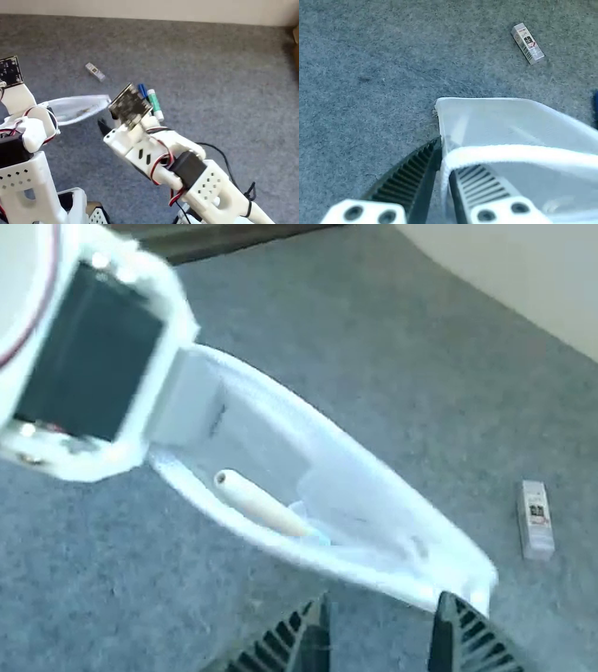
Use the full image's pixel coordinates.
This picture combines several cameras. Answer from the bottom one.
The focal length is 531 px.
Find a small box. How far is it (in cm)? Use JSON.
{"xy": [533, 520], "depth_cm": 35.9}
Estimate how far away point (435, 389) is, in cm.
45.9
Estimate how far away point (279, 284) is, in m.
0.551
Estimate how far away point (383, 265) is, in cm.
58.9
